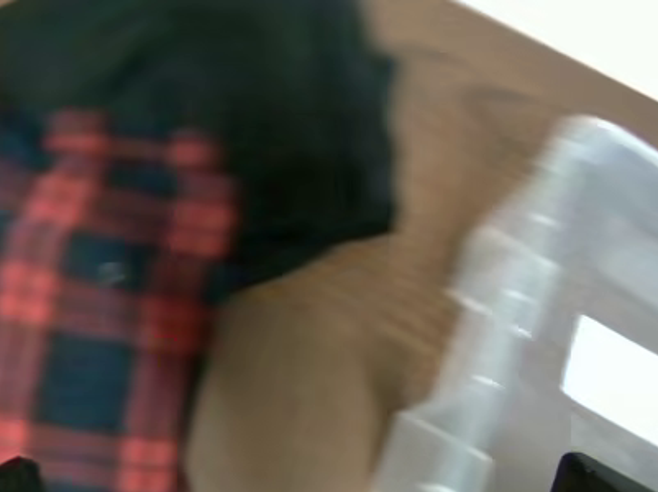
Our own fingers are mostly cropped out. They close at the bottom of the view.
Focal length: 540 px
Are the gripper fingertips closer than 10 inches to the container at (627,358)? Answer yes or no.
no
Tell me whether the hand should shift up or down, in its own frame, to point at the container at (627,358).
down
